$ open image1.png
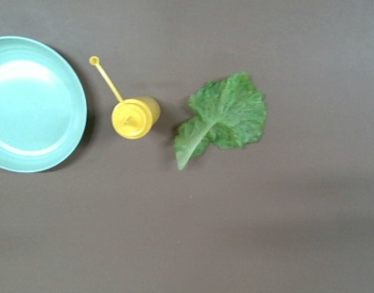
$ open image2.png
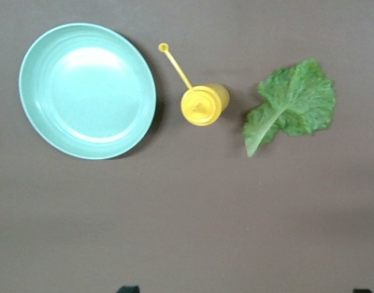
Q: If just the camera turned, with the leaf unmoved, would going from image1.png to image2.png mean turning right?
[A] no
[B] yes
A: A
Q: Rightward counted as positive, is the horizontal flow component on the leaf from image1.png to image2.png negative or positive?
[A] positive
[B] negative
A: A
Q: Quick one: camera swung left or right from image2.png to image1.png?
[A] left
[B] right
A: B
